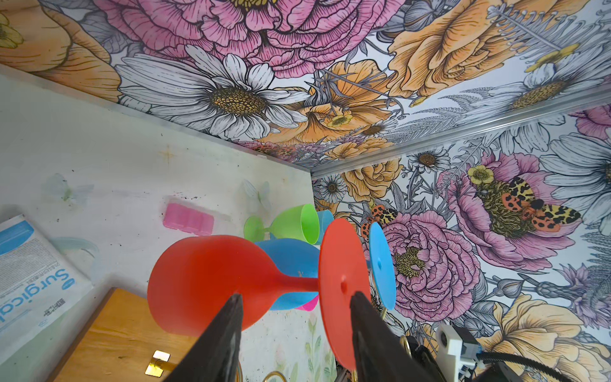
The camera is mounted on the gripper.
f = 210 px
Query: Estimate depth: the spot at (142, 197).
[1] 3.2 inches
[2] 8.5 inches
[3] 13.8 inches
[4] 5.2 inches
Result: 3
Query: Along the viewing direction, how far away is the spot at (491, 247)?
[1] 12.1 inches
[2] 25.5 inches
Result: 2
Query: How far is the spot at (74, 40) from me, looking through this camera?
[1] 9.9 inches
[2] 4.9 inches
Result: 1
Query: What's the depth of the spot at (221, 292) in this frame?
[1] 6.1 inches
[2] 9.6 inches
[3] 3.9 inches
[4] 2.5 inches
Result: 1
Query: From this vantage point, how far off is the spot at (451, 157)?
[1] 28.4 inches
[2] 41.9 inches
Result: 1
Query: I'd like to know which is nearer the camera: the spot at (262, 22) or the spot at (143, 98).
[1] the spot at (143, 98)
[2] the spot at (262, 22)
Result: 2
